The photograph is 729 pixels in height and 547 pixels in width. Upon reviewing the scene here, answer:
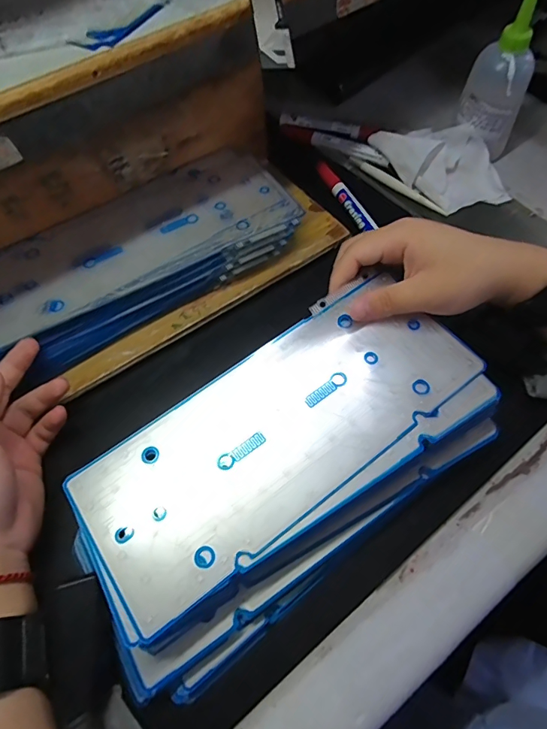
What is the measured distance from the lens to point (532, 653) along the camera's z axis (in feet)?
1.484

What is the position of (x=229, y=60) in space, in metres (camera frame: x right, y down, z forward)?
(-0.038, -0.265, 0.368)

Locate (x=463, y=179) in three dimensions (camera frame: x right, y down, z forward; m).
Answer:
(0.213, -0.207, 0.472)

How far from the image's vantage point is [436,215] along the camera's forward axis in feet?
1.506

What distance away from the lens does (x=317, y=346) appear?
315 millimetres

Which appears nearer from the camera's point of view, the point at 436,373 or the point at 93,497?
the point at 93,497

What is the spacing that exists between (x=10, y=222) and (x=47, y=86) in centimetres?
16.8

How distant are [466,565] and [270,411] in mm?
175

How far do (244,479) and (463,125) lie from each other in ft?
1.431

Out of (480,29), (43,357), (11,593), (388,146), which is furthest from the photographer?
(480,29)

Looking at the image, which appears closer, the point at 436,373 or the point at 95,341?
the point at 436,373

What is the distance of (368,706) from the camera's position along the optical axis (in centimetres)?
26.5

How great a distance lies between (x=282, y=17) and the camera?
0.883ft

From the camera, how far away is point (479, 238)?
12.27 inches

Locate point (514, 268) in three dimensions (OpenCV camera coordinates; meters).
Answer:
(0.169, -0.067, 0.296)

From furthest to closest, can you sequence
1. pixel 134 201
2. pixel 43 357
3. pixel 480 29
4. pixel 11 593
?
pixel 480 29 > pixel 134 201 > pixel 43 357 > pixel 11 593

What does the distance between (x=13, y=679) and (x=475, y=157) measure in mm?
591

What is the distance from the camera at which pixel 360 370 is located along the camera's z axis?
30.6cm

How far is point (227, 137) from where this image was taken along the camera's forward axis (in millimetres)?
435

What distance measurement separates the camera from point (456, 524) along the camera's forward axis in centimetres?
31.0

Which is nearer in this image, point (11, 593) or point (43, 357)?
point (11, 593)

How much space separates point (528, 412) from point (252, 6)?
36.4 cm

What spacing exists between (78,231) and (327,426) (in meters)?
0.293
